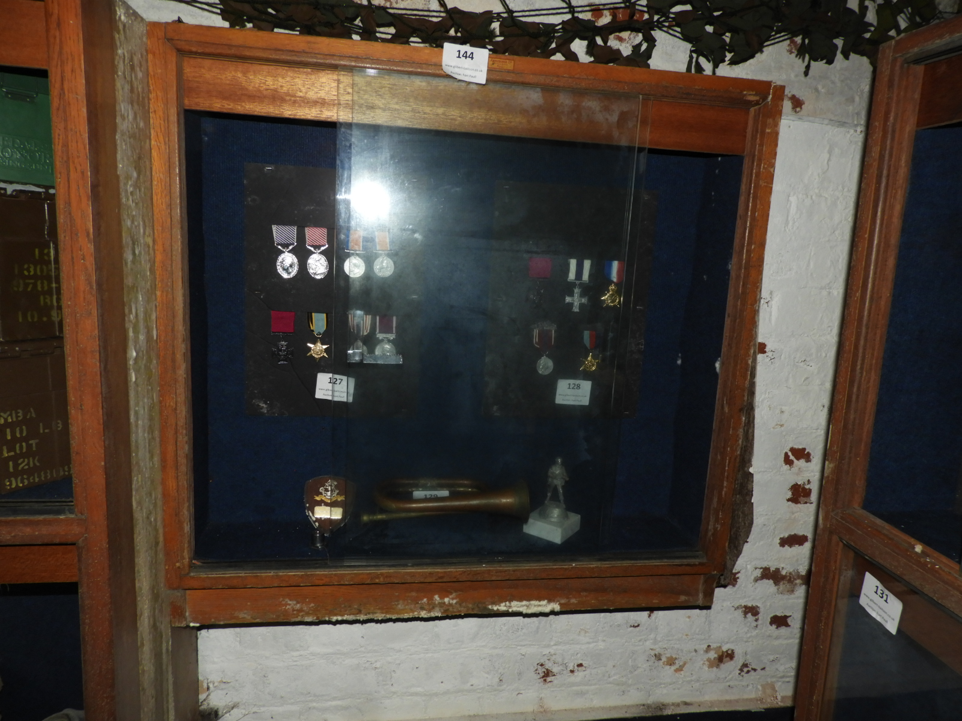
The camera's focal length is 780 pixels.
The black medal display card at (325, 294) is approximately 0.3m in width.
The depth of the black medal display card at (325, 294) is 1.3m.
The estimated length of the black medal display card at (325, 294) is 0.4m.
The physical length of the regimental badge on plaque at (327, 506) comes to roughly 0.1m.
